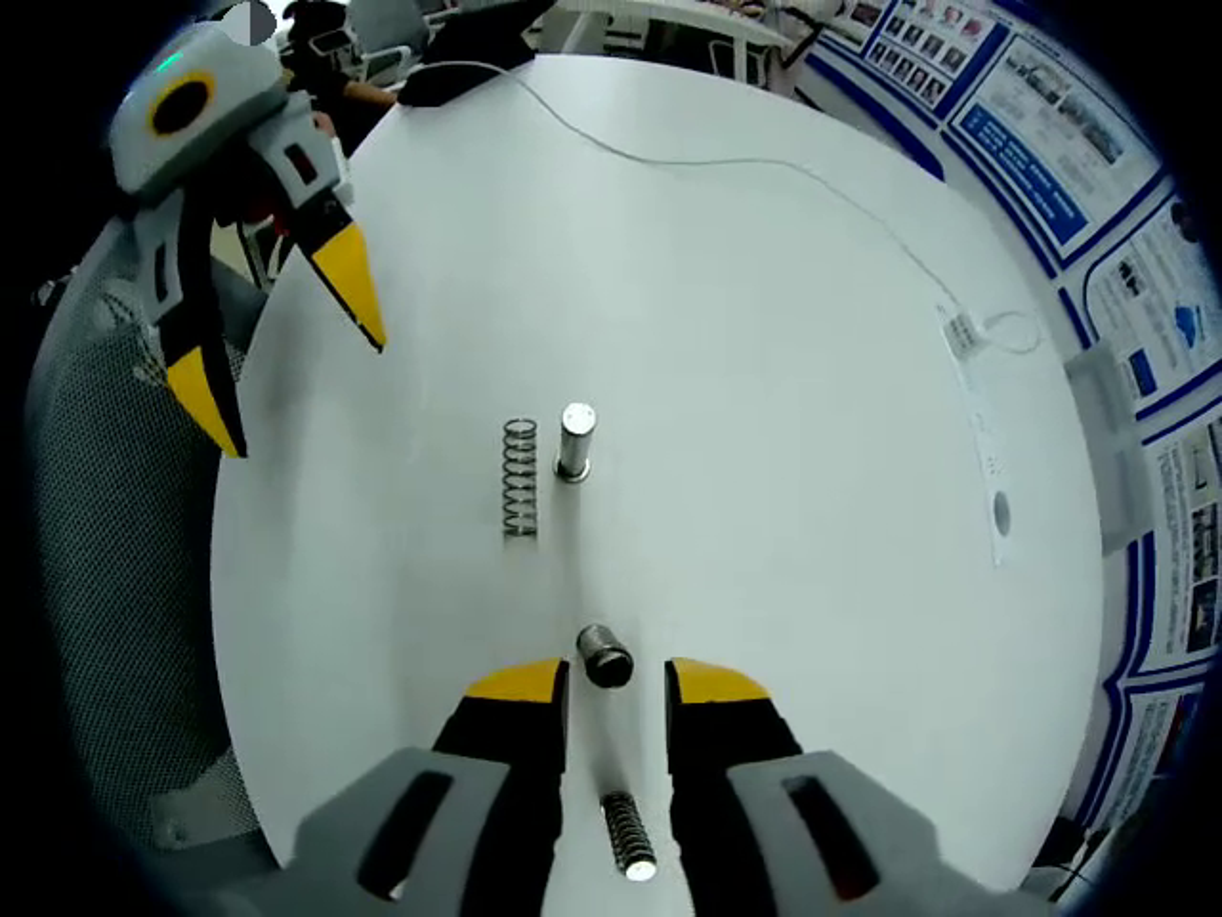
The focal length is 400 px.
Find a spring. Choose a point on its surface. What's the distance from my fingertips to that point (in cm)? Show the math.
Where the fingertips would meet: at (629, 657), depth ≈ 12.5 cm
Spring: at (520, 449), depth ≈ 18.5 cm
Forward = object depth - fingertip depth = 18.5 - 12.5 = 6.0 cm
Right of the fingertips ≈ -5.0 cm
Down from the fingertips ≈ -7.2 cm
Straight-line distance = sqrt(forward^2 + right^2 + down^2) = sqrt(6.0^2 + (-5.0)^2 + (-7.2)^2) = 10.6 cm
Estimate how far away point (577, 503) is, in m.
0.185
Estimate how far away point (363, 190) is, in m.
0.221
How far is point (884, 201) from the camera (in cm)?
34.1
